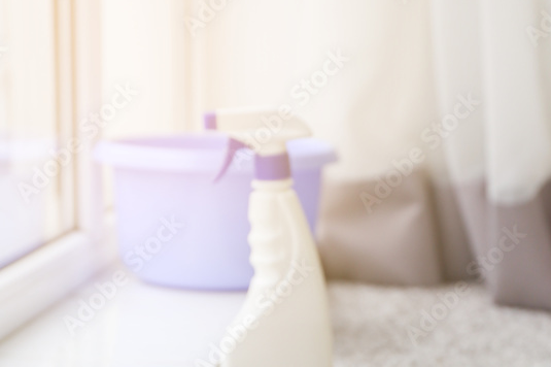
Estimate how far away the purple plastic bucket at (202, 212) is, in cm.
129.2
